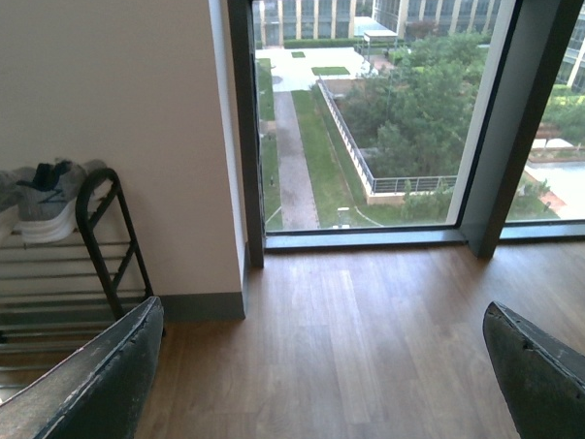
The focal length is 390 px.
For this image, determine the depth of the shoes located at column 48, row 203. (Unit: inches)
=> The depth is 25.5 inches.
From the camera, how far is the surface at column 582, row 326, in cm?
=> Roughly 110.4 centimetres from the viewpoint.
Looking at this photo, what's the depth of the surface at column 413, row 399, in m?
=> Close to 0.902 metres.
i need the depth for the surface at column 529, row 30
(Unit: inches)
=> That's 38.9 inches.
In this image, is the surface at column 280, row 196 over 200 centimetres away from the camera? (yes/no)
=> No
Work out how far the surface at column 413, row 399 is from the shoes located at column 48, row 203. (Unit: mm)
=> About 871 millimetres.
